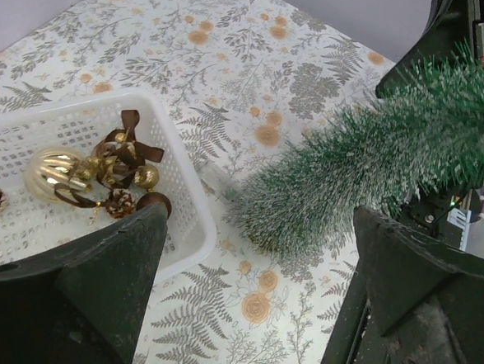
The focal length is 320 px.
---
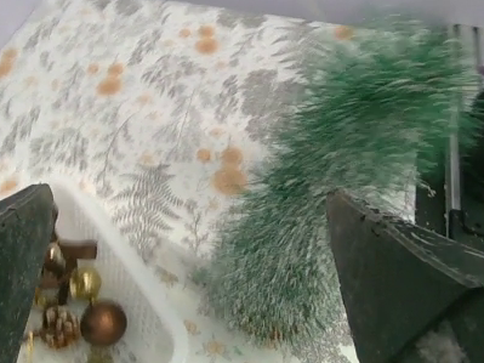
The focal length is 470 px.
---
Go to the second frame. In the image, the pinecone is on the left.
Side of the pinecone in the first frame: left.
